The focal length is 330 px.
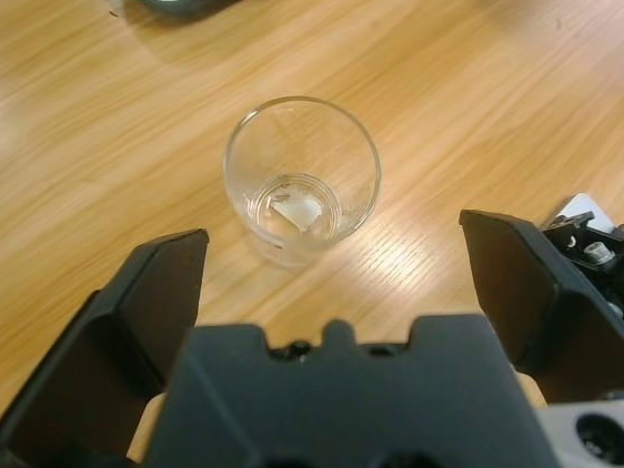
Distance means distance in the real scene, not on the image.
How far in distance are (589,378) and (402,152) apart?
21.2 centimetres

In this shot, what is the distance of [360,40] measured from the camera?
273mm

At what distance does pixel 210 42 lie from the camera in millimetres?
255

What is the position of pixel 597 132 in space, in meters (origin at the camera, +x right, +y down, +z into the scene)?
(0.255, -0.091, 0.284)

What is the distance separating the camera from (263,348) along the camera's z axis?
5.4 centimetres

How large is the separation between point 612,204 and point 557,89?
4.43 inches

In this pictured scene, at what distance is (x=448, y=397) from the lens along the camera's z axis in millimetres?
44

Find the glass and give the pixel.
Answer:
(301, 181)

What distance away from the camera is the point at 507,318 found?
8.7cm

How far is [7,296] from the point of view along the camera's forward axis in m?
0.20

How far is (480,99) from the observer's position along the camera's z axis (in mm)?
275

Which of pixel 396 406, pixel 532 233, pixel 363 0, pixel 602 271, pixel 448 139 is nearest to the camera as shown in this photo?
pixel 396 406

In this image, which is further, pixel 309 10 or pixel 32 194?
pixel 309 10

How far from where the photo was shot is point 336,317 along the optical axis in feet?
0.72

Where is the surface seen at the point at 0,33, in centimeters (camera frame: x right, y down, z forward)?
(-21.5, -13.8, 23.6)

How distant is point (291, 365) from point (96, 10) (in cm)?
30.7

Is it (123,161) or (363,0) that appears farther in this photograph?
(363,0)

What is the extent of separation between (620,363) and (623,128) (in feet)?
1.14
